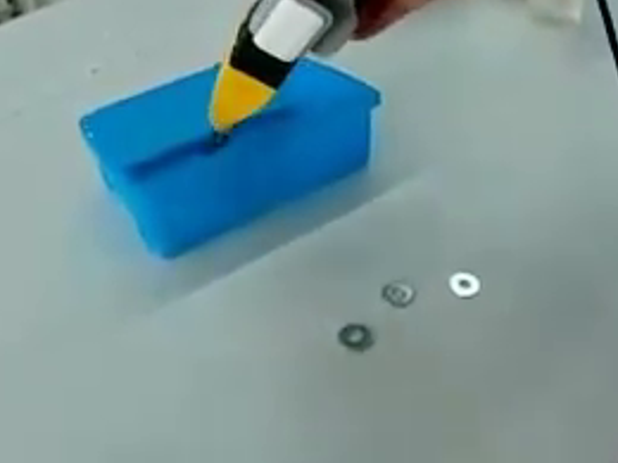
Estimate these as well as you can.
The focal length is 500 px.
Report the depth value at the surface at (32,442). I need it in m.
=> 0.187 meters
how far is the surface at (488,229) from the surface at (22,314) in real life
I need it in m.
=> 0.275 meters
Measured from the camera, is the surface at (160,295) farther than the surface at (27,200)?
=> nope
Which one's nearer, the surface at (488,229) or the surface at (27,449)?
=> the surface at (27,449)
For the surface at (469,193) and the surface at (22,314), which is farther from the camera?
=> the surface at (469,193)
Next, the distance between the surface at (27,200) and the surface at (32,442). I need it in m.
=> 0.209 meters
